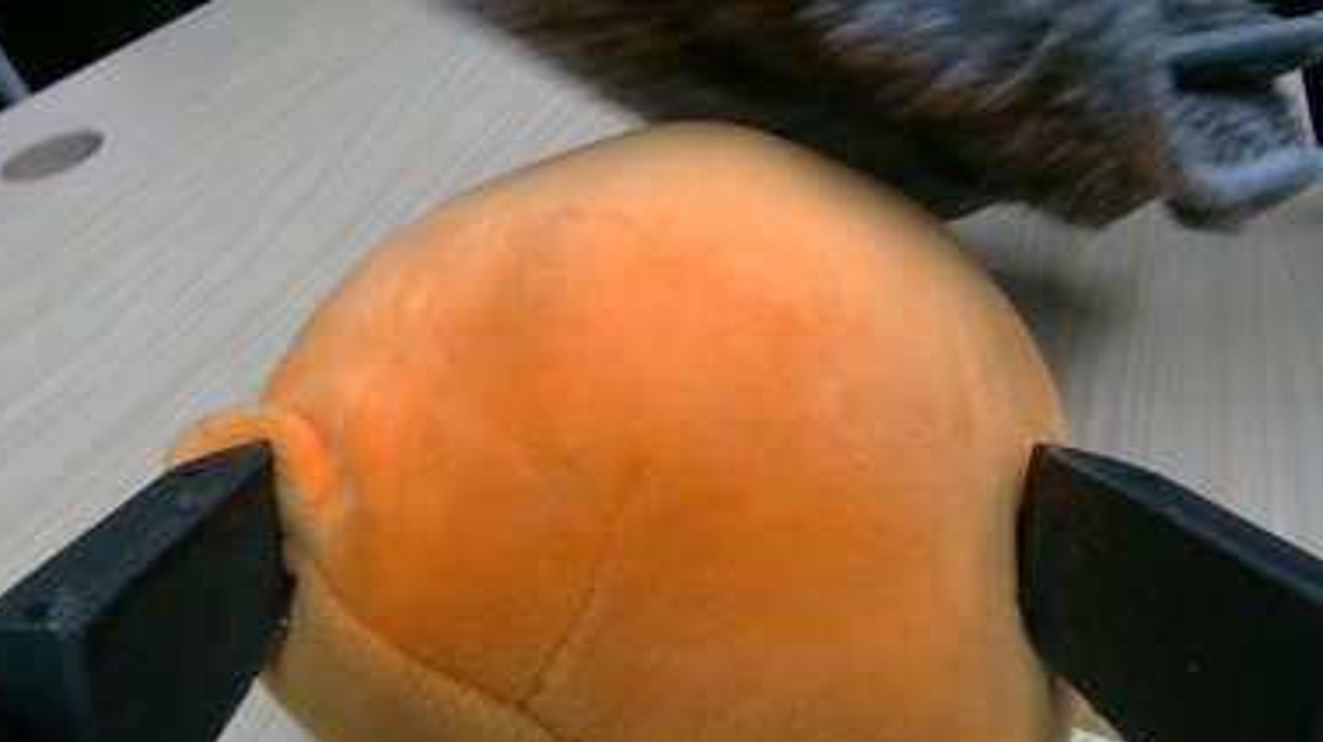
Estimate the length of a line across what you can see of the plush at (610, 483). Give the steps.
True size ≈ 8.0 cm
Opposite edges: (278, 483), (1020, 483)
Apparent size = 1020 - 278 = 742 px
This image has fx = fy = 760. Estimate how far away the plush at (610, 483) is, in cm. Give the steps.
Depth = focal length × true size / apparent size = 760 × 8.0 / 742 = 8.2 cm
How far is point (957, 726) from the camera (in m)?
0.07
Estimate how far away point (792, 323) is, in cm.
7.7
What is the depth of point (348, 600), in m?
0.08
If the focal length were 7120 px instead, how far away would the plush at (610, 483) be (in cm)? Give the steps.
Depth = focal length × true size / apparent size = 7120 × 8.0 / 742 = 76.8 cm
